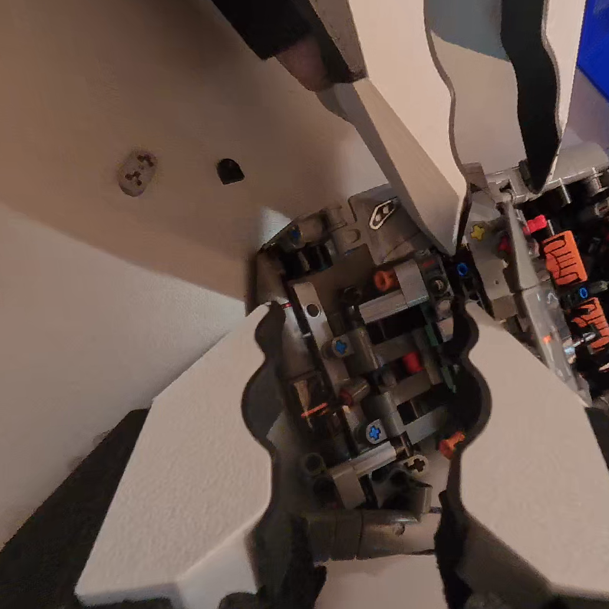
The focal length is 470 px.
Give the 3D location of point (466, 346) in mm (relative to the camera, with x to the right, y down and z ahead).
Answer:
(40, 11, 111)

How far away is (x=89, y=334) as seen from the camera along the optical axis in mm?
149

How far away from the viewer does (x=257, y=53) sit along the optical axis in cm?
13.9

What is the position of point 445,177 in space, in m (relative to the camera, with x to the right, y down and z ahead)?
(0.040, -0.034, 0.130)

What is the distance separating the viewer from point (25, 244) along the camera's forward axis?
150mm

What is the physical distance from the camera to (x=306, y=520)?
0.133m

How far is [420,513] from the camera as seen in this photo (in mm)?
140

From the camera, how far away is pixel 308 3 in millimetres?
105

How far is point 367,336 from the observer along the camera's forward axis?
0.506 feet

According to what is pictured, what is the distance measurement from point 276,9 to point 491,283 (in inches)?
3.68

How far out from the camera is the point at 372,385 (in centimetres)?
15.5

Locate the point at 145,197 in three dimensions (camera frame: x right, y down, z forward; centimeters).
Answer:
(-5.0, -3.3, 16.7)

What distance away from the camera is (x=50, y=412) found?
140 mm
